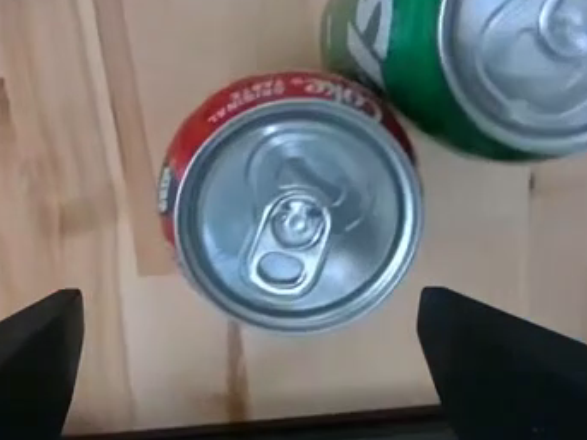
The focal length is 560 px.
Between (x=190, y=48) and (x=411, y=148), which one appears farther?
(x=190, y=48)

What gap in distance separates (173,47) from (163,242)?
85mm

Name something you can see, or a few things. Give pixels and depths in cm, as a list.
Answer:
- red can [296,214]: 12.3 cm
- green can [545,16]: 11.8 cm

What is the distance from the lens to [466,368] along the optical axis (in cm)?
9.6

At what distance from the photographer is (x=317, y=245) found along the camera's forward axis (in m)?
0.125

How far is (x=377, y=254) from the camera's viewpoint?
12.7cm

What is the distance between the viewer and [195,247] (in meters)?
0.121

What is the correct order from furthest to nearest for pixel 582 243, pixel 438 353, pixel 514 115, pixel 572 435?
pixel 582 243 > pixel 514 115 > pixel 438 353 > pixel 572 435

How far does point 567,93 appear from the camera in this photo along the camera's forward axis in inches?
4.87

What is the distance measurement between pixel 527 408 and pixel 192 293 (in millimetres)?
191

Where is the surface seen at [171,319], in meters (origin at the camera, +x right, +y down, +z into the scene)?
(-0.058, 0.047, 0.258)

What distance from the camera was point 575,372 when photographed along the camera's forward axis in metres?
0.076

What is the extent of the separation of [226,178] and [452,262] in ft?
0.575

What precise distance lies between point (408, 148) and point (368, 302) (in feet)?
0.117

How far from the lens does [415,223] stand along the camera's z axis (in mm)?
126

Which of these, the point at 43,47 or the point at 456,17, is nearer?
the point at 456,17

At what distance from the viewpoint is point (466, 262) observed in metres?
0.271

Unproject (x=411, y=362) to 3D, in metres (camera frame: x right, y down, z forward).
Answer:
(0.055, 0.069, 0.279)
